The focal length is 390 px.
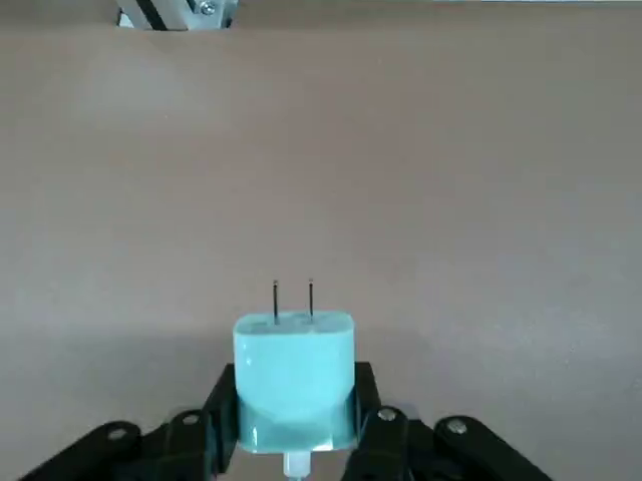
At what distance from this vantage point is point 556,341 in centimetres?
20.0

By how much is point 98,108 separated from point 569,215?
30.1 cm

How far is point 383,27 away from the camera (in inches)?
10.28

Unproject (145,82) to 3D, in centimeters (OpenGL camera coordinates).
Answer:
(-11.9, 10.8, -26.1)

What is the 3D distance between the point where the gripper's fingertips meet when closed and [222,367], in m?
0.070

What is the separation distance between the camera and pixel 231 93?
254mm

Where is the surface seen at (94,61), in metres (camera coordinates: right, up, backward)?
(-0.158, 0.126, -0.268)

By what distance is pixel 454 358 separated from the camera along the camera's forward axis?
20.1 centimetres

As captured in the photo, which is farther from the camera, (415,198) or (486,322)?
(415,198)

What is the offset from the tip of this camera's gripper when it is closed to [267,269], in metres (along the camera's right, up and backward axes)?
(-0.023, 0.039, -0.065)

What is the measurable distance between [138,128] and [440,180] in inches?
7.65

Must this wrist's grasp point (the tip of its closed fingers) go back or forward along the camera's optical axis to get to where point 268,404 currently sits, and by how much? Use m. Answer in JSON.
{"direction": "back", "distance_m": 0.033}

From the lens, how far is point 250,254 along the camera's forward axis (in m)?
0.224

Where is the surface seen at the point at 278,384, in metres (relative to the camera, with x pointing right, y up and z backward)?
(-0.014, -0.045, -0.123)

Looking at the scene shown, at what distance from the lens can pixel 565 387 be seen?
0.636 ft

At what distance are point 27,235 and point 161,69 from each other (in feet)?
0.449

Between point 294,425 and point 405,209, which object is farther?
point 405,209

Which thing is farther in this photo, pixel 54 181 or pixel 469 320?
pixel 54 181

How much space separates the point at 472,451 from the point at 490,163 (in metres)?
0.180

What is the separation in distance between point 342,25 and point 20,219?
243 mm

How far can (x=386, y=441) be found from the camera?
0.308 ft

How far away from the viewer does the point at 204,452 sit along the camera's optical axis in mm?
89

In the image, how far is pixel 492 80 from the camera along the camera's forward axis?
0.803 ft

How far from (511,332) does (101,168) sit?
10.26 inches

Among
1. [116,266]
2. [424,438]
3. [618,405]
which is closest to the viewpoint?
[424,438]

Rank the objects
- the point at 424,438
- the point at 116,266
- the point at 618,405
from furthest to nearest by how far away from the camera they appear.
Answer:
the point at 116,266
the point at 618,405
the point at 424,438

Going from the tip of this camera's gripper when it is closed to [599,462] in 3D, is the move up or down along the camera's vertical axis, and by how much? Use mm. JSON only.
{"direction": "down", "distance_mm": 51}
